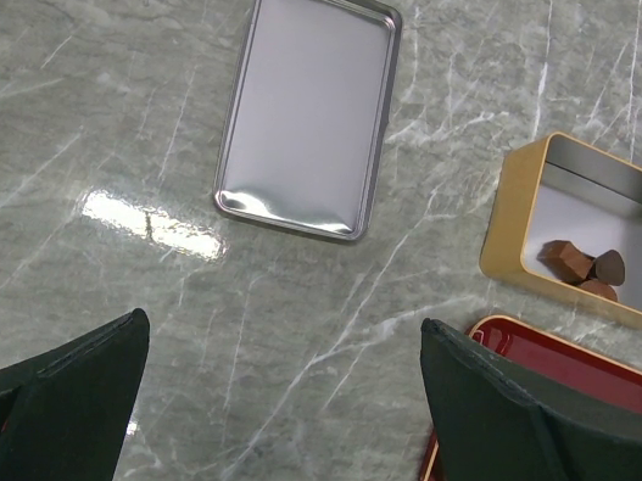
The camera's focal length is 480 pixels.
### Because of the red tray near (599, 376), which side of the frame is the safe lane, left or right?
left

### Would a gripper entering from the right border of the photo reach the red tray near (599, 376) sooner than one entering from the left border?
yes

